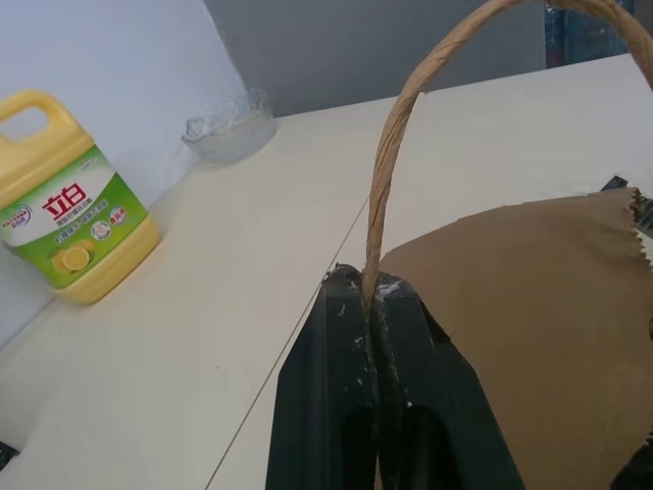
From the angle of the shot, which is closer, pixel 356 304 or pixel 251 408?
pixel 356 304

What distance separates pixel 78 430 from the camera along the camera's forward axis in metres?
0.335

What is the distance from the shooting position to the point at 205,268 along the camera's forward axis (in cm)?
45.6

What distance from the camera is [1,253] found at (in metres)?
0.483

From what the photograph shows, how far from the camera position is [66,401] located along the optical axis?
1.205 ft

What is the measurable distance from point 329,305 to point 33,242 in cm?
46.4

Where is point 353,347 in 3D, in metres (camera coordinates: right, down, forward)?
(0.004, 0.016, 0.065)

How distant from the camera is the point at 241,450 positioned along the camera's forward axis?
267 mm

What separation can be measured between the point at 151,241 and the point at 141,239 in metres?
0.018

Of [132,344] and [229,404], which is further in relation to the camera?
[132,344]

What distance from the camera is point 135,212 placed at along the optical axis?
50.2 cm

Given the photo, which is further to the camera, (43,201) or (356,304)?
(43,201)

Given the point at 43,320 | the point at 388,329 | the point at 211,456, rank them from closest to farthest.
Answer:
the point at 388,329, the point at 211,456, the point at 43,320

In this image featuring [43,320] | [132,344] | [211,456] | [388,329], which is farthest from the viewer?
[43,320]

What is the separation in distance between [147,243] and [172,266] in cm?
6.4

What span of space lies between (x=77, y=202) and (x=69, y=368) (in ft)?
0.583

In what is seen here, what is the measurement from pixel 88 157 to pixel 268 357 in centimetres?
32.3

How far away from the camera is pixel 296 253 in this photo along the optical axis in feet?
1.350

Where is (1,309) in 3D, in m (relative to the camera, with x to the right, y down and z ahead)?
(-0.399, 0.078, 0.487)

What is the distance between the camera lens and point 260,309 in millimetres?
367

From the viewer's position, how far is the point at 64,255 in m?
0.441

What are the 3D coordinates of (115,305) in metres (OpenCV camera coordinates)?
(-0.246, 0.069, 0.467)

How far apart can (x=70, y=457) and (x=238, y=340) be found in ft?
0.513
